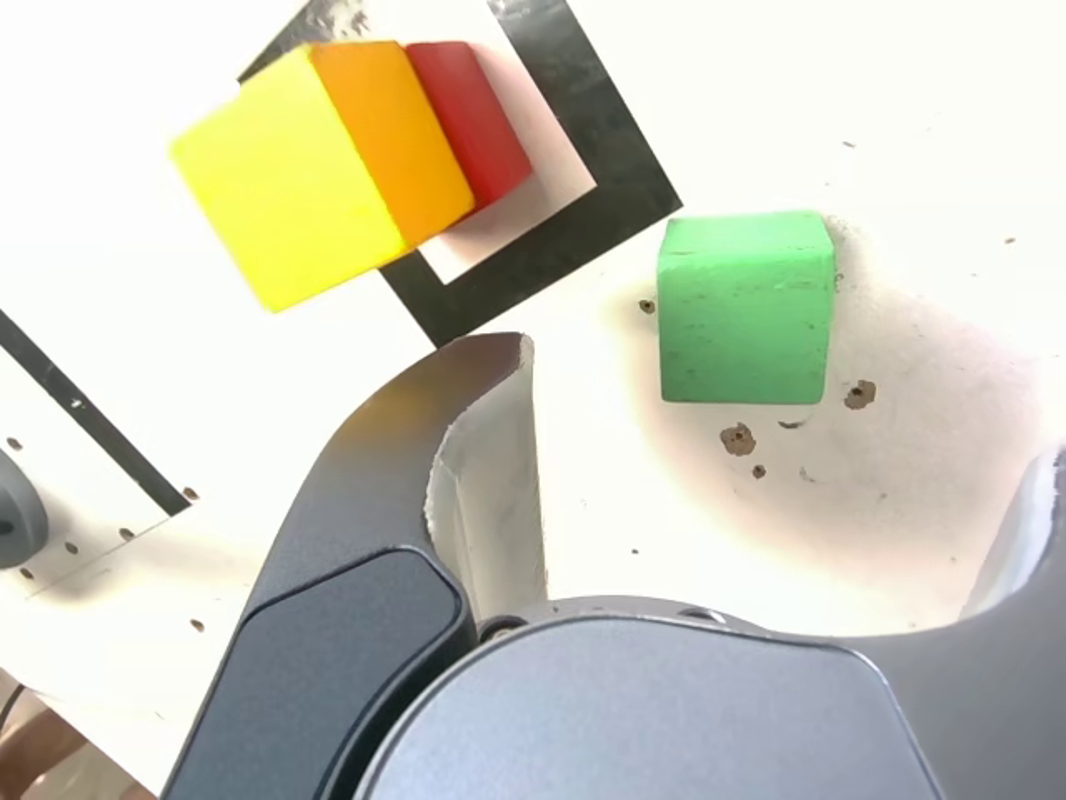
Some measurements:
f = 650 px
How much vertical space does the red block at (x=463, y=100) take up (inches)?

1.6 in

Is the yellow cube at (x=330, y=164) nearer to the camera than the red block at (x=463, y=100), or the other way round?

the yellow cube

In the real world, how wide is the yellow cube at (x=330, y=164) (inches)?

2.1 in

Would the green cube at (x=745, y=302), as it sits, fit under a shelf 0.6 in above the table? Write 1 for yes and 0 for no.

0

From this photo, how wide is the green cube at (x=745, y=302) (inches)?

1.6 in

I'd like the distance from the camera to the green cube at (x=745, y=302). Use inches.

6.1 in

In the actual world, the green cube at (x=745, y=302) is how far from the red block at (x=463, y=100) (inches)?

3.4 in

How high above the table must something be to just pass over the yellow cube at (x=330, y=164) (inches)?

3.2 in

